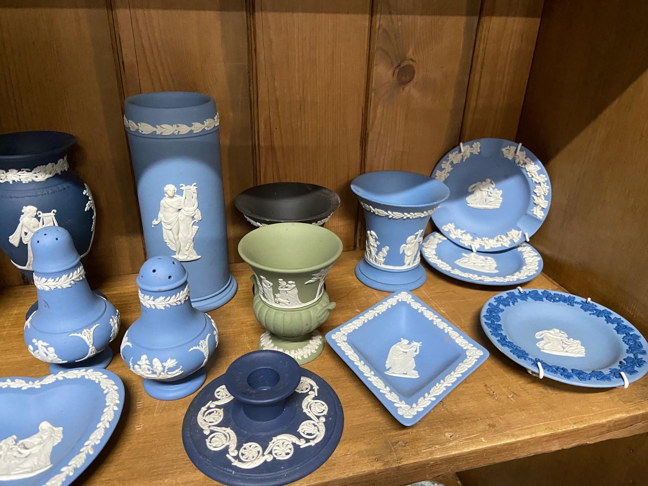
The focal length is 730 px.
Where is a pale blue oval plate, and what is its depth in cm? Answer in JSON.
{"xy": [482, 262], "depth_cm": 70.3}
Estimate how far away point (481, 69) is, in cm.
68.8
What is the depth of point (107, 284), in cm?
67.4
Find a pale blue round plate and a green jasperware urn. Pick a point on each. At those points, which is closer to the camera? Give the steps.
Pale blue round plate: at (491, 194), depth ≈ 72.4 cm
Green jasperware urn: at (290, 285), depth ≈ 55.3 cm
Comparison: 55.3 < 72.4
Closer to the camera: green jasperware urn
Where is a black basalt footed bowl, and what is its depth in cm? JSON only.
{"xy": [287, 203], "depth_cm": 66.5}
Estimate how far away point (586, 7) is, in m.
0.632
